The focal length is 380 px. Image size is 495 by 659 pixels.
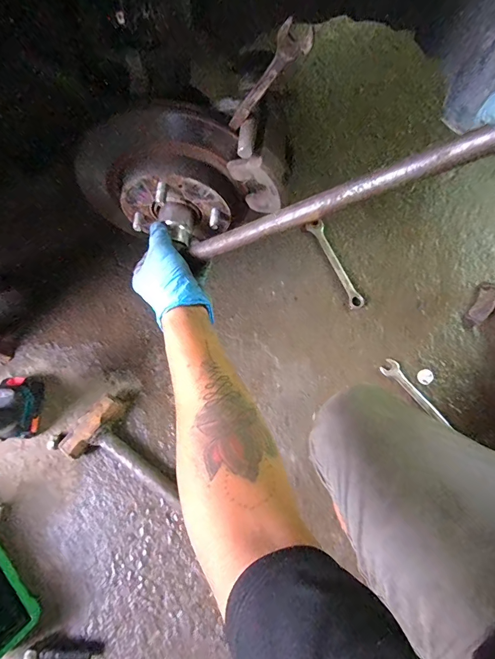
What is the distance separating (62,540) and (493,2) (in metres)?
0.952

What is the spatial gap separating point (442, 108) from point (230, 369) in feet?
1.468

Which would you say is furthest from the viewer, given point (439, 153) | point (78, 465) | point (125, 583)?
point (78, 465)

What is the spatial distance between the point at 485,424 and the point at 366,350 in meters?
0.252

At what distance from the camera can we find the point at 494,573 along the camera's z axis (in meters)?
0.352

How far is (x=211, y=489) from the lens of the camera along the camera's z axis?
0.905 ft

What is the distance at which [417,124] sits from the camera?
0.530 metres

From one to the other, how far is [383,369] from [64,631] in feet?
2.353

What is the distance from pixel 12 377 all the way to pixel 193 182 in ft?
1.904

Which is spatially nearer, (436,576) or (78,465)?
(436,576)

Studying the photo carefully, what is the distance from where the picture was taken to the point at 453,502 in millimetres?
388

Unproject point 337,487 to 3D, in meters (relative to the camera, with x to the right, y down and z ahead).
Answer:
(0.107, 0.189, 0.450)

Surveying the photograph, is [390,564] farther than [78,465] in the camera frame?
No

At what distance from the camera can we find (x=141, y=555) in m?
0.664

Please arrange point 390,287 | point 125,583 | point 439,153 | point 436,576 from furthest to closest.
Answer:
1. point 390,287
2. point 125,583
3. point 436,576
4. point 439,153

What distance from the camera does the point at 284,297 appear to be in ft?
2.636

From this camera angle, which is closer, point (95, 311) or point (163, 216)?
point (163, 216)

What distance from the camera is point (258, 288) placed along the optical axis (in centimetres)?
80.5

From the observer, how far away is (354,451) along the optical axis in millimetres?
446

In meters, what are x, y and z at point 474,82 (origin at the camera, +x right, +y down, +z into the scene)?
(0.269, -0.293, 0.447)

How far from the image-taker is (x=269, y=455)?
30.7 centimetres

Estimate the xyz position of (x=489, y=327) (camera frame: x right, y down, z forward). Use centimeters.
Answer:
(48.5, -0.4, 75.7)

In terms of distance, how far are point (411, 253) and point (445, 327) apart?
17.5 centimetres
